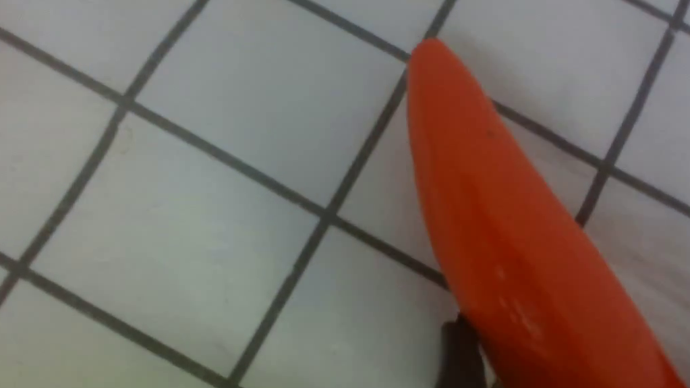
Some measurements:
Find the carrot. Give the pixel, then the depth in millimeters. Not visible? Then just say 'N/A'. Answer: (500, 236), 109 mm
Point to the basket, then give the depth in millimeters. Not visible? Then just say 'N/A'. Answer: N/A
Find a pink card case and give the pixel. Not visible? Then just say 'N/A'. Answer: N/A
